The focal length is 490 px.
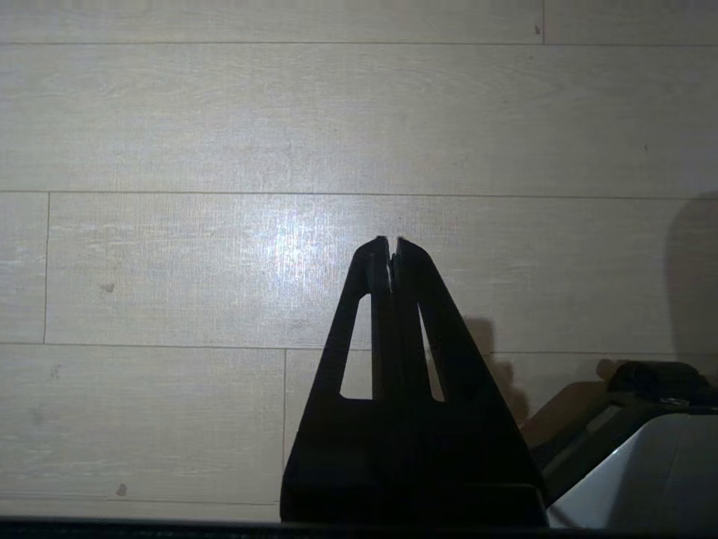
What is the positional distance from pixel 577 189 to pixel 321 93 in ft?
1.135

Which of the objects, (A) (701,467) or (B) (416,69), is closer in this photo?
(A) (701,467)

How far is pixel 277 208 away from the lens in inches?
24.22

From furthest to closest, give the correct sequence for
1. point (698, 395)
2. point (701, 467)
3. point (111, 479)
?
point (111, 479)
point (698, 395)
point (701, 467)

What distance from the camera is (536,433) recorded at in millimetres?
603

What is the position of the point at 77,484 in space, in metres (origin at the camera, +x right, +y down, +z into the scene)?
(-0.358, 0.273, 0.601)

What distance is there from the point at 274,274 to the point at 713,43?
624 millimetres

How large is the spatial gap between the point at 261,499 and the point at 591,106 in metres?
0.646

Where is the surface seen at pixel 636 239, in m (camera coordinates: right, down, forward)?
(0.349, -0.037, 0.616)

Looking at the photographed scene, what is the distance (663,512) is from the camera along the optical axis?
36.2 centimetres

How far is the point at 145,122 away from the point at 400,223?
1.156 feet

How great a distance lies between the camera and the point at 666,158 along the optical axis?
61.8cm

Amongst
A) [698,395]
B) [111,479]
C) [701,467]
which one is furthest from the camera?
[111,479]

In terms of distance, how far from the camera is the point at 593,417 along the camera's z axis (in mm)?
422

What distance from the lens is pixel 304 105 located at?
0.619 metres

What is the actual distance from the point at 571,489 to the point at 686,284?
1.240ft

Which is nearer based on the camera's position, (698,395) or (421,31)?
(698,395)

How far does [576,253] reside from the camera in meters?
0.615

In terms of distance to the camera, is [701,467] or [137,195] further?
[137,195]

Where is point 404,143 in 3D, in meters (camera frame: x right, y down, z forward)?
(0.057, -0.160, 0.619)

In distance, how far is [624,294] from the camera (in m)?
0.613

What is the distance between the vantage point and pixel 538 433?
1.979ft

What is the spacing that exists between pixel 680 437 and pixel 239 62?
61.2 centimetres
